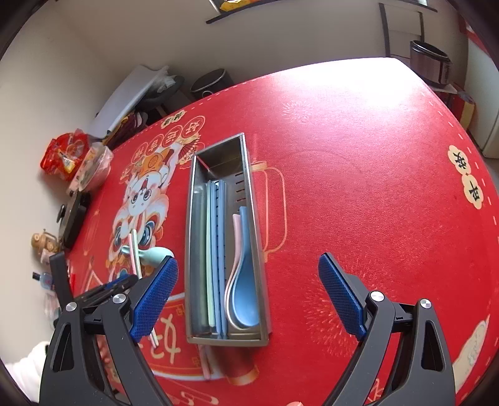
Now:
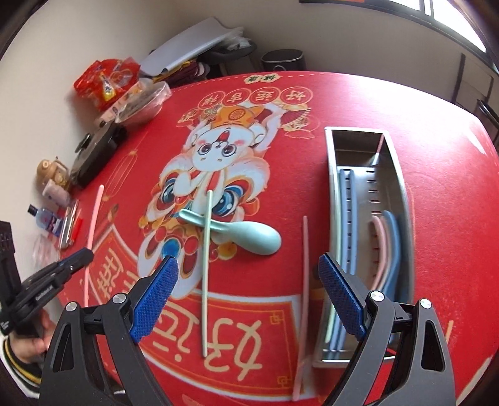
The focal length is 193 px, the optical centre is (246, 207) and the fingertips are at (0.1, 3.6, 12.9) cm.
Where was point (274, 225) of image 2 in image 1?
[171, 243]
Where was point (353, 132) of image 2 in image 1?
[214, 148]
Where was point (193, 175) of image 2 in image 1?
[129, 221]
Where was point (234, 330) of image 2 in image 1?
[160, 323]
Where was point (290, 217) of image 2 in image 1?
[180, 234]
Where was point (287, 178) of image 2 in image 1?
[179, 204]
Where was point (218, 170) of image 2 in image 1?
[141, 212]
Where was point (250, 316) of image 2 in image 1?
[166, 312]
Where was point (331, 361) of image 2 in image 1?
[204, 339]
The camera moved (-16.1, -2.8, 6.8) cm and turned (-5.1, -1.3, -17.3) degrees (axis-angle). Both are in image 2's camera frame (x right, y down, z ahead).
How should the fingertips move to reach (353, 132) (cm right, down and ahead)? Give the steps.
In image 1: (214, 148)
Lens distortion: too large to triangulate
Estimated depth ≈ 22.4 cm
Right of the camera ≈ 14.9 cm
Down from the camera ≈ -10.5 cm
From the fingertips = (right, down, depth) − fingertips = (14.9, -10.5, 22.4) − (0.1, 3.6, 12.9) = (14.8, -14.1, 9.5) cm
Between the fingers? no
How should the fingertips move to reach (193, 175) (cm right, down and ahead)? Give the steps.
In image 1: (129, 221)
Lens distortion: too large to triangulate
Estimated depth ≈ 32.1 cm
Right of the camera ≈ -9.1 cm
Down from the camera ≈ -5.5 cm
From the fingertips = (right, down, depth) − fingertips = (-9.1, -5.5, 32.1) − (0.1, 3.6, 12.9) = (-9.2, -9.1, 19.2) cm
Between the fingers? no
